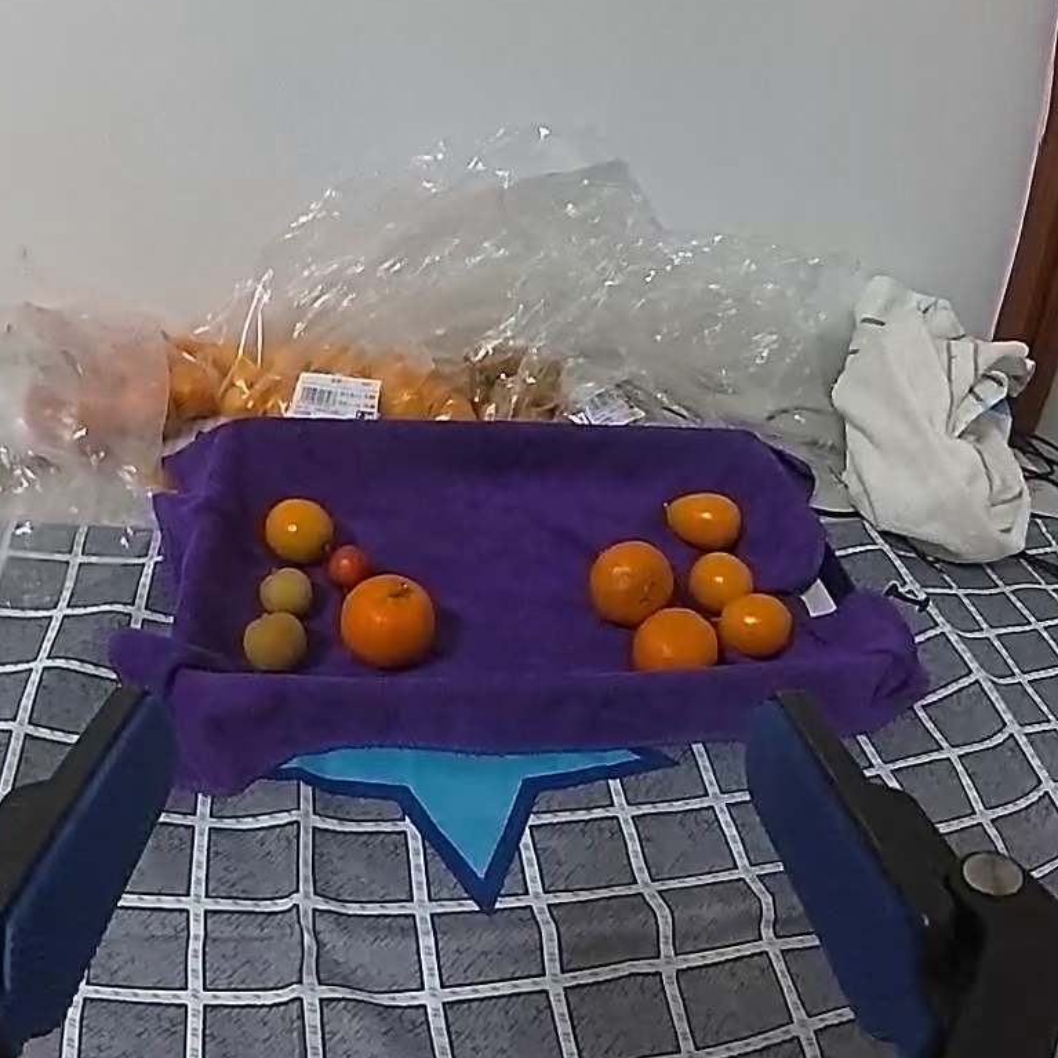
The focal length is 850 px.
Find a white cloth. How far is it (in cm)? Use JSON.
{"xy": [923, 396], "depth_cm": 49.2}
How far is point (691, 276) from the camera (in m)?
0.58
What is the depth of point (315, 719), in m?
0.33
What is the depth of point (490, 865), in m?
0.30
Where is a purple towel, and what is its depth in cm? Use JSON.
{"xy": [501, 520], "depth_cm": 48.0}
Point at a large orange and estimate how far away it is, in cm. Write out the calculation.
Pixel: (631, 577)
Endpoints: (594, 606), (666, 556)
Size in the image = sqrt((666 - 594)^2 + (606 - 556)^2) = 88 px
Actual size: about 4.2 cm
Depth = focal length * actual size / size in the image = 850 * 4.2 / 88 = 40.6 cm
